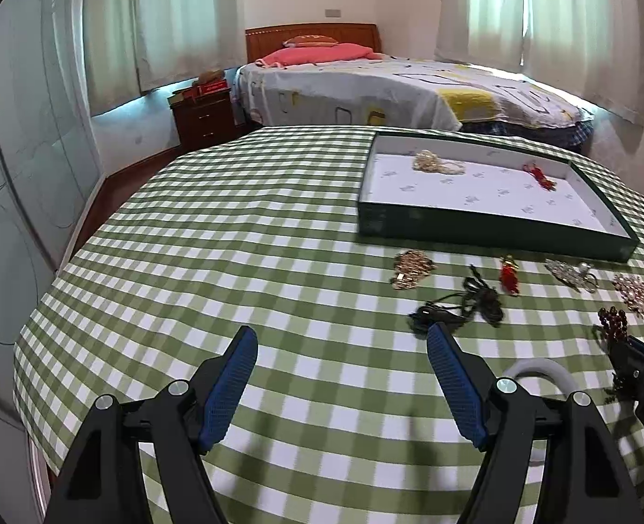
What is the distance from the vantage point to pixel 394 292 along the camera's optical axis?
0.676 feet

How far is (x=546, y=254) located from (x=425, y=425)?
0.21m

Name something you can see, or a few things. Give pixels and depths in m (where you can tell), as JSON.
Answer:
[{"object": "checked tablecloth", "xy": [269, 248], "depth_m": 0.258}, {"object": "sheer curtains", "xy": [571, 24]}]

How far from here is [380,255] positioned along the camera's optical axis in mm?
237

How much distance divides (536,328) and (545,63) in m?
1.92

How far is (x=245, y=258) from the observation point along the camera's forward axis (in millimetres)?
249

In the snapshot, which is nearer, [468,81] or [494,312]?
[494,312]

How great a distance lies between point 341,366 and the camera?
16.7 centimetres

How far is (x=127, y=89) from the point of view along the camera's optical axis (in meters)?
1.50

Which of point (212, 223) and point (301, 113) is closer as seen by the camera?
point (212, 223)

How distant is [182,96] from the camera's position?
160.8 centimetres

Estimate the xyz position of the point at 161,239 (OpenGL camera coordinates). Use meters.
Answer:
(-0.184, 0.025, -0.289)

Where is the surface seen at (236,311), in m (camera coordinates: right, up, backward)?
(-0.064, -0.037, -0.205)

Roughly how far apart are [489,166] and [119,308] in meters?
0.49

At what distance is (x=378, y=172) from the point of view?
0.35 m

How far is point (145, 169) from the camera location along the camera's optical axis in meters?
2.00

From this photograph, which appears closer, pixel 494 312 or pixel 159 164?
pixel 494 312

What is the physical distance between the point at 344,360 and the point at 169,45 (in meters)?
2.48
